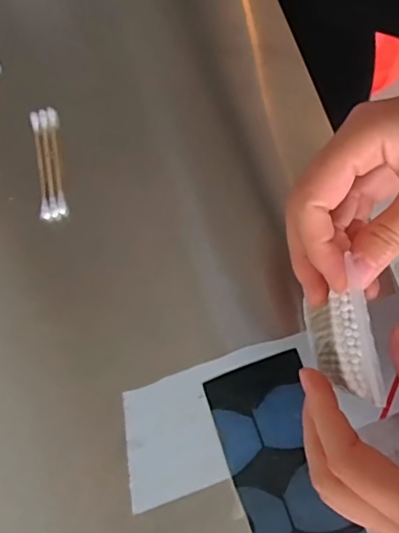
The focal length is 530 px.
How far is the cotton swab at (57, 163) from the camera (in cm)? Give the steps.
Endpoints: (53, 108), (62, 218)
Physical size ≈ 7.1 cm
Apparent size = sqrt((62 - 53)^2 + (218 - 108)^2) = 110 px
Distance from the camera = focal length * physical size / apparent size = 530 * 7.1 / 110 = 34.2 cm
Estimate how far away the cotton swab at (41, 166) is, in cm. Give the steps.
Endpoints: (36, 112), (45, 220)
Physical size ≈ 7.0 cm
Apparent size = sqrt((45 - 36)^2 + (220 - 112)^2) = 108 px
Distance from the camera = focal length * physical size / apparent size = 530 * 7.0 / 108 = 34.4 cm
